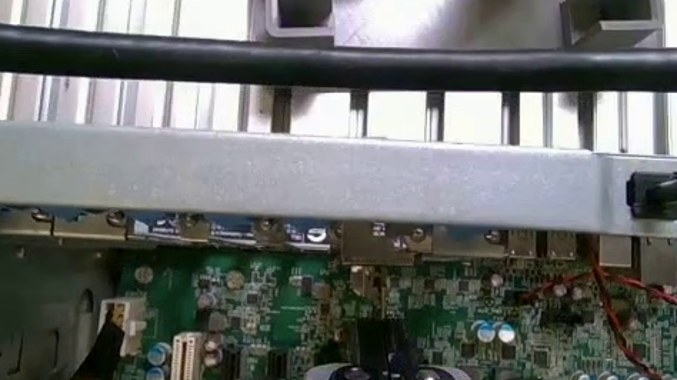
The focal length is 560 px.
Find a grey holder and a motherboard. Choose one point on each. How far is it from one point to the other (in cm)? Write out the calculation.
Grey holder: at (609, 13), depth ≈ 27.6 cm
Motherboard: at (272, 313), depth ≈ 25.8 cm
Gap across the image ≈ 21.8 cm
Depth gap = 27.6 − 25.8 = 1.8 cm
Distance = √(gap across the image² + depth gap²) = √(21.8² + 1.8²) = 21.9 cm
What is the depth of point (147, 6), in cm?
29.5
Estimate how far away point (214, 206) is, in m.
0.108
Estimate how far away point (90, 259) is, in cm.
24.1
